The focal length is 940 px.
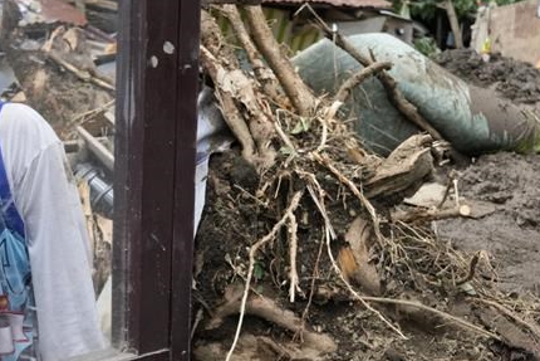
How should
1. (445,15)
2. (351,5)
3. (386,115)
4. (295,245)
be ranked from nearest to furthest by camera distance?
(295,245) < (386,115) < (351,5) < (445,15)

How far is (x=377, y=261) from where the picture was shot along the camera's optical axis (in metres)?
3.32

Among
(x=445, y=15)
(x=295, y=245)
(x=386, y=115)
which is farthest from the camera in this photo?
(x=445, y=15)

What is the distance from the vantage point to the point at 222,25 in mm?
5332

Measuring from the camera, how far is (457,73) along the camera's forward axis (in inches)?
490

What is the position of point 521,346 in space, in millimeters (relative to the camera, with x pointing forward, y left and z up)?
(3011, -824, -541)

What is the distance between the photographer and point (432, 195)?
24.7ft

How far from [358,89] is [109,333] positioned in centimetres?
462

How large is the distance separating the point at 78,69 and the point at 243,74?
1639 millimetres

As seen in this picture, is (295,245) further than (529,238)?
No

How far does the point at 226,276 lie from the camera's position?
3.15 meters

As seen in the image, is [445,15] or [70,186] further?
[445,15]

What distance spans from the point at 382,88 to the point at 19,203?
5.41 meters

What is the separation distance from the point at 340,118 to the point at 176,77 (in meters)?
1.85

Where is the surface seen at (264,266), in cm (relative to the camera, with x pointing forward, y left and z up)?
(316, 2, -29)

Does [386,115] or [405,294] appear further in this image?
[386,115]

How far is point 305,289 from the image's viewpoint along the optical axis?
315 cm

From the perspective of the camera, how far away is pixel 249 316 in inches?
125

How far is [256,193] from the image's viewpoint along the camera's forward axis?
10.5ft

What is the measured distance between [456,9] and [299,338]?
17226 mm

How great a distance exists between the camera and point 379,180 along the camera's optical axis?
3.35 metres

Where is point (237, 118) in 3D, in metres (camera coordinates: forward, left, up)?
(3.29, 0.11, 0.21)

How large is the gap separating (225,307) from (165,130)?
1348 millimetres
